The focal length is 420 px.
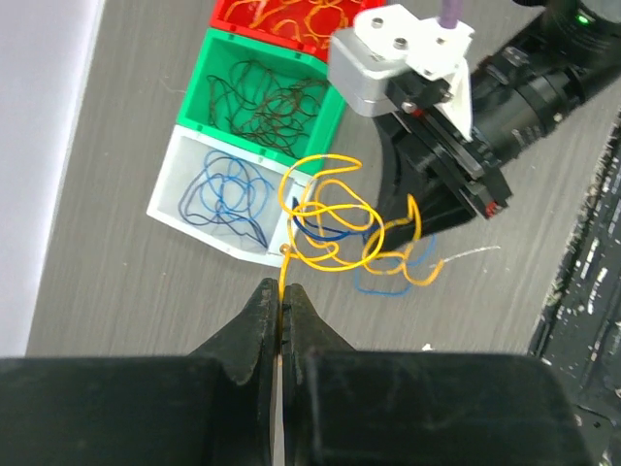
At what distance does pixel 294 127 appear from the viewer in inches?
21.45

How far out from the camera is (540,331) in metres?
0.478

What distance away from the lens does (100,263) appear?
64.1 centimetres

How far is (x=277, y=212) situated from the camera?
55.2 cm

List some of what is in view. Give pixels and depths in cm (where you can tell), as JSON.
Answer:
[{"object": "green bin", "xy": [193, 106], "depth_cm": 51.1}, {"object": "red bin", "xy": [262, 39], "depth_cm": 47.8}, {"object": "orange-yellow cable", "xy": [343, 206]}, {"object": "white bin", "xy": [162, 189], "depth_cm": 51.9}]

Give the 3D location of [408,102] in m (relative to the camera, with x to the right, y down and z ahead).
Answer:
(0.044, -0.059, 0.193)

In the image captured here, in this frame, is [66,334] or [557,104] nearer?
[557,104]

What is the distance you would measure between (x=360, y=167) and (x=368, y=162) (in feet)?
0.060

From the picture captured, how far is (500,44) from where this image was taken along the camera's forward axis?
48.3cm

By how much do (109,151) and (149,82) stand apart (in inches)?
4.93

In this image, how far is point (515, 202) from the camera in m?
0.482

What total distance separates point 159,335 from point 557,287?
524mm

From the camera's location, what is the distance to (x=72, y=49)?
0.626 m

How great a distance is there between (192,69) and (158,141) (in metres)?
0.115

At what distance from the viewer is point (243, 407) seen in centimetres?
4.8

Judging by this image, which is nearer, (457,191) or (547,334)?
(457,191)

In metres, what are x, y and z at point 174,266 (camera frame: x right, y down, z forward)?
(-0.201, 0.049, 0.604)
